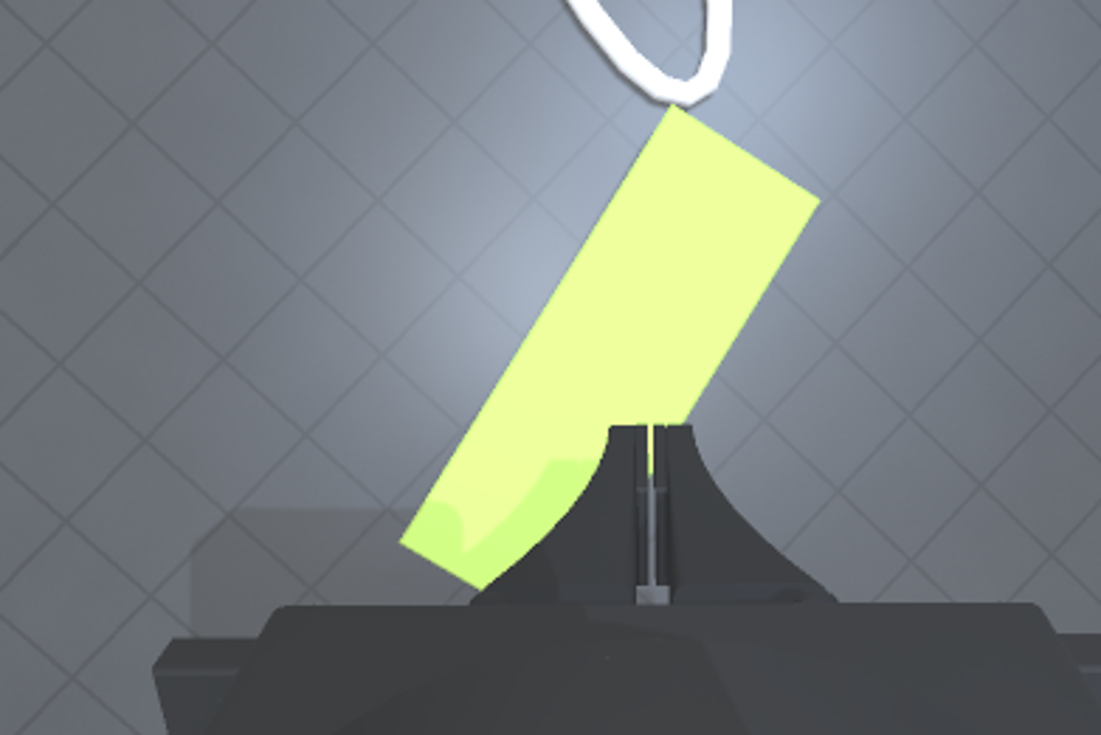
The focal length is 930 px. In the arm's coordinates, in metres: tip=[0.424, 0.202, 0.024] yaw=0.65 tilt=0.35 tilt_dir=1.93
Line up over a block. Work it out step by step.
Block: pixel (615, 342)
Spot straight below the gripper: (627, 429)
Error right in the picture ≈ -0.002 m
Error up in the picture ≈ 0.018 m
Picture right, in the arm's axes = (cos(yaw), sin(yaw)) = (cos(0.65), sin(0.65)) = (0.796, 0.605)
Picture up, in the arm's axes = (-sin(yaw), cos(yaw)) = (-0.605, 0.796)
Move = error right × picture right + error up × picture up = -0.002 × (0.796, 0.605) + 0.018 × (-0.605, 0.796) = (-0.012, 0.013) m
New position = tip + move = (0.424, 0.202) + (-0.012, 0.013) = (0.412, 0.215) m
Distance to move = √((-0.012)² + 0.013²) = 0.018 m
Lined up before the move (within 0.02 m)? 0.018 < 0.02, so yes
